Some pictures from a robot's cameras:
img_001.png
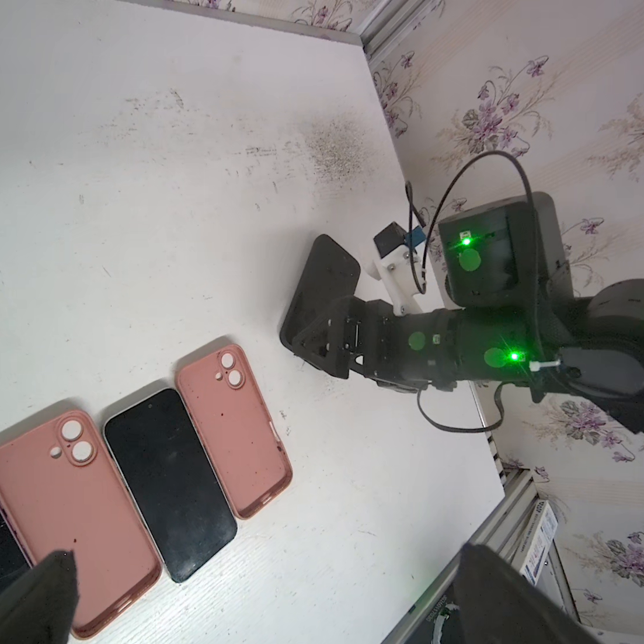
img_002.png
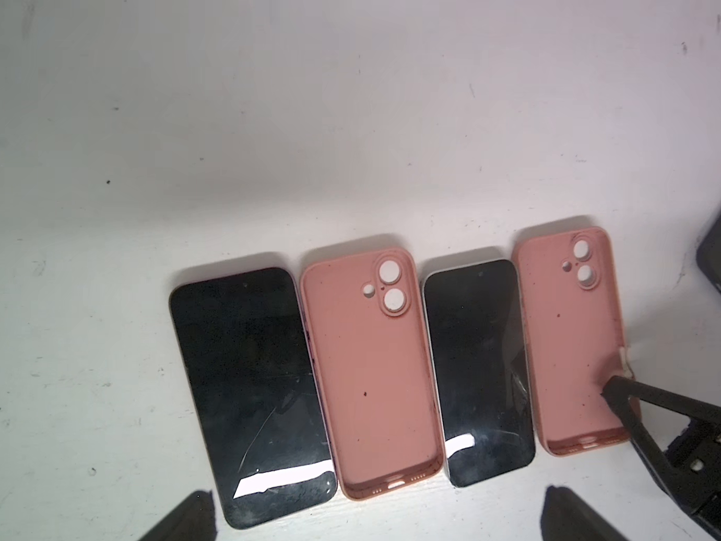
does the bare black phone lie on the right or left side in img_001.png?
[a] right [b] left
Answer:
[b]
